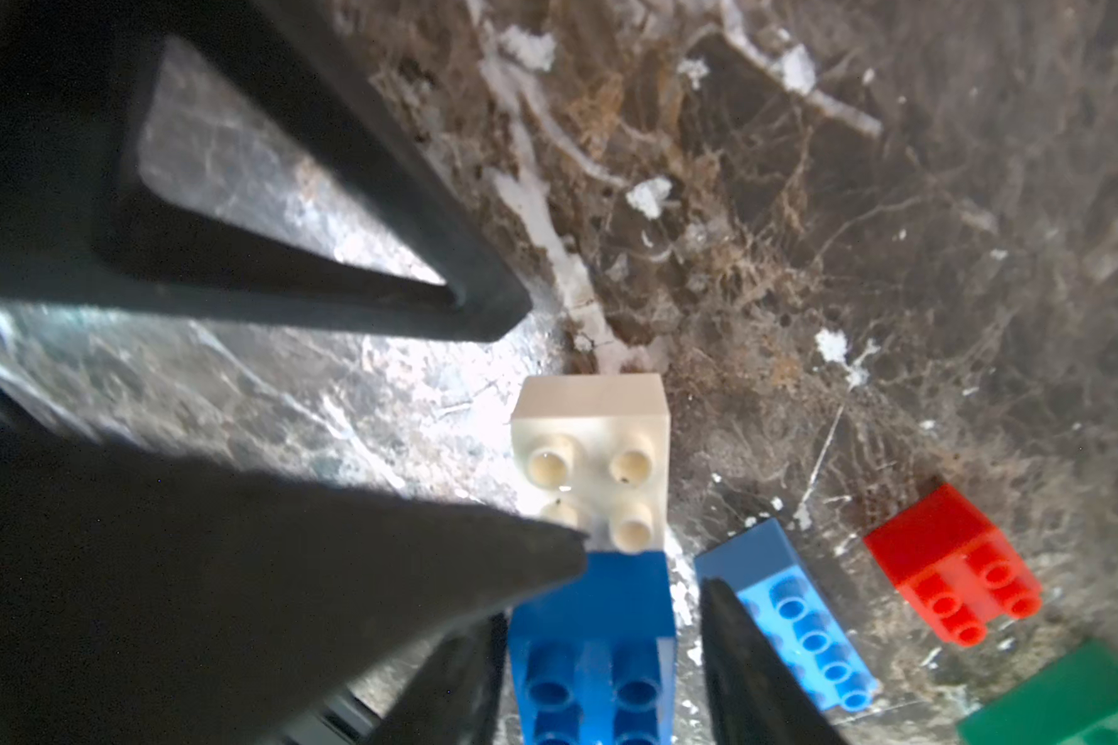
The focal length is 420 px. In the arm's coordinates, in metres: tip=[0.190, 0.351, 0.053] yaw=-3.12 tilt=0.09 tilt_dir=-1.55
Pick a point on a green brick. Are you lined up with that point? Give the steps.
Green brick: at (1083, 704)
Spot straight below the gripper: (604, 608)
Offset right in the image ≈ 0.178 m
Offset up in the image ≈ -0.082 m
Image right, in the arm's axes = (cos(yaw), sin(yaw)) = (cos(-3.12), sin(-3.12)) = (-1.000, -0.022)
Image up, in the arm's axes = (-sin(yaw), cos(yaw)) = (0.022, -1.000)
Move = offset right * image right + offset up * image up = 0.178 * (-1.000, -0.022) + (-0.082) * (0.022, -1.000) = (-0.180, 0.078) m
Target = tip + move = (0.190, 0.351) + (-0.180, 0.078) = (0.010, 0.429) m
Length of the move = sqrt((-0.180)^2 + 0.078^2) = 0.196 m
Lined up (within 0.02 m)? 0.196 >= 0.02, so no
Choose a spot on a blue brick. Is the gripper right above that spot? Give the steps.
Blue brick: at (756, 563)
Spot straight below the gripper: (604, 608)
Offset right in the image ≈ 0.048 m
Offset up in the image ≈ -0.018 m, after correcting for the viewing angle (in raw pixels, the point is above the landing spot)
Image right, in the arm's axes = (cos(yaw), sin(yaw)) = (cos(-3.12), sin(-3.12)) = (-1.000, -0.022)
Image up, in the arm's axes = (-sin(yaw), cos(yaw)) = (0.022, -1.000)
Move = offset right * image right + offset up * image up = 0.048 * (-1.000, -0.022) + (-0.018) * (0.022, -1.000) = (-0.048, 0.017) m
Target = tip + move = (0.190, 0.351) + (-0.048, 0.017) = (0.142, 0.368) m
Length of the move = sqrt((-0.048)^2 + 0.017^2) = 0.051 m
Lined up (within 0.02 m)? 0.051 >= 0.02, so no
